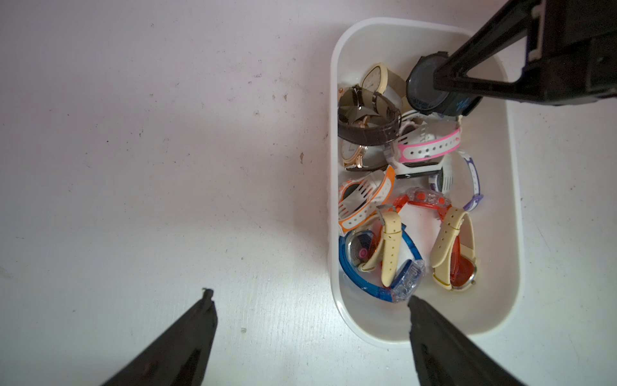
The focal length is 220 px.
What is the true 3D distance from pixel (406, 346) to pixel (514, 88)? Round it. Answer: The segment joining pixel (406, 346) and pixel (514, 88) has a length of 19 cm.
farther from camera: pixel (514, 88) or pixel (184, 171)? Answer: Of pixel (514, 88) and pixel (184, 171), the camera is farther from pixel (184, 171).
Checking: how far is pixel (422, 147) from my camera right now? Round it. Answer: The camera sees pixel (422, 147) at a depth of 19 cm.
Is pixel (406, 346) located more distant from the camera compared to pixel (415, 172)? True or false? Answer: false
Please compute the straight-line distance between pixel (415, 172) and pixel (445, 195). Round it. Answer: Taking depth into account, pixel (415, 172) and pixel (445, 195) are 5 cm apart.
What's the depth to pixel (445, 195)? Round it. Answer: Pixel (445, 195) sits 23 cm from the camera.
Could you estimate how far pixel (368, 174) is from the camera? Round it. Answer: From the viewpoint of this photo, pixel (368, 174) is 21 cm away.
